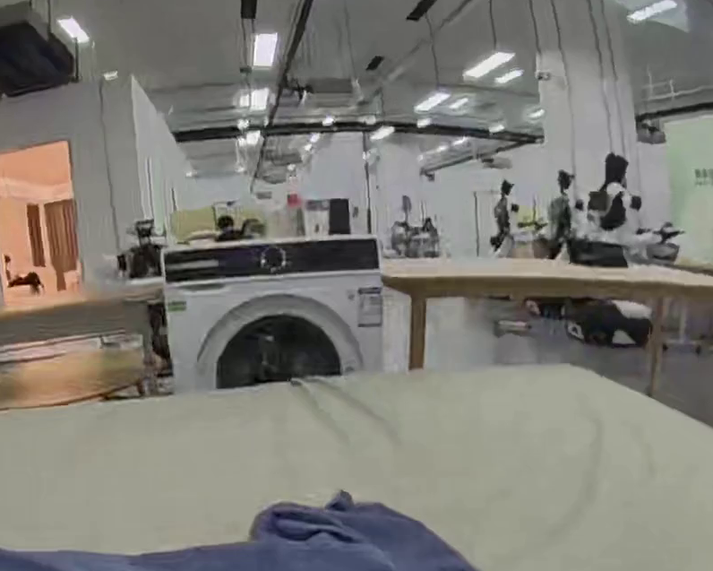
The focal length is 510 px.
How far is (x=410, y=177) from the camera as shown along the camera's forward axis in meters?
8.15

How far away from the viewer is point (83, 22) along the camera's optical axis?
23.127ft

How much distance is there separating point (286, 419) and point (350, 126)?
7756mm

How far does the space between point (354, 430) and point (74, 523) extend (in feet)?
1.31

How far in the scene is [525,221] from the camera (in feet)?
22.06

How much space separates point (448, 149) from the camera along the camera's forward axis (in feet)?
26.91

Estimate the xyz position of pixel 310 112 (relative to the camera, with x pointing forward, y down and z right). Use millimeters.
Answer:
(8355, -2900, -643)

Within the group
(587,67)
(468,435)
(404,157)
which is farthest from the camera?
(404,157)

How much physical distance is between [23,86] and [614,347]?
6779 mm

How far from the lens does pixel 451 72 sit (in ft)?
27.44

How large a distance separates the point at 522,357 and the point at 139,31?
7.54m

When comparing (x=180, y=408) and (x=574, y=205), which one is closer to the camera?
(x=180, y=408)

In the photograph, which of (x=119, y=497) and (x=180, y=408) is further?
(x=180, y=408)

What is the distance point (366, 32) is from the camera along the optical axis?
861.3 centimetres

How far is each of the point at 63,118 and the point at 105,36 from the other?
2799 millimetres

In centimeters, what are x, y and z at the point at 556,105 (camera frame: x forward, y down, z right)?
(639.1, -244.5, 268.8)

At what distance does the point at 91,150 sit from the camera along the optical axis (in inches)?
220.71

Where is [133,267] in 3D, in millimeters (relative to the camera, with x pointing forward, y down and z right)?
(2568, -133, -1172)

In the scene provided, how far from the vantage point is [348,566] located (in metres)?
0.34

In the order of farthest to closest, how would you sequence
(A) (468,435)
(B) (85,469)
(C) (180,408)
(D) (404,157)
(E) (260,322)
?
(D) (404,157), (E) (260,322), (C) (180,408), (A) (468,435), (B) (85,469)

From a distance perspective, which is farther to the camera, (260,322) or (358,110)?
(358,110)

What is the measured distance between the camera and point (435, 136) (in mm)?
8155

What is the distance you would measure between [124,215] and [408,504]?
6.11 m
